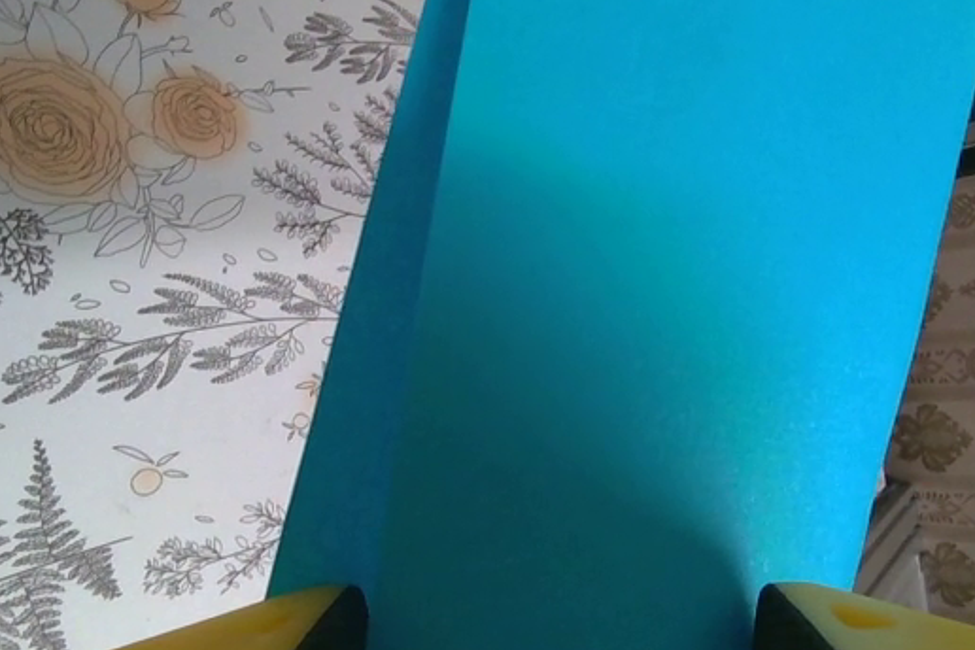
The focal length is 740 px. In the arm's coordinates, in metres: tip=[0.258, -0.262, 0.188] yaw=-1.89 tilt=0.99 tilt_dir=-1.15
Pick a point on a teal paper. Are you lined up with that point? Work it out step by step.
Teal paper: at (609, 403)
Spot straight below the gripper: (564, 616)
Error right in the image ≈ 0.000 m
Error up in the image ≈ 0.026 m
Image right, in the arm's axes = (cos(yaw), sin(yaw)) = (cos(-1.89), sin(-1.89)) = (-0.314, -0.949)
Image up, in the arm's axes = (-sin(yaw), cos(yaw)) = (0.949, -0.314)
Move = error right × image right + error up × image up = 0.000 × (-0.314, -0.949) + 0.026 × (0.949, -0.314) = (0.025, -0.008) m
Goal = tip + move = (0.258, -0.262) + (0.025, -0.008) = (0.283, -0.270) m
Distance to move = √(0.025² + (-0.008)²) = 0.026 m
Lined up (within 0.02 m)? 0.026 ≥ 0.02, so no
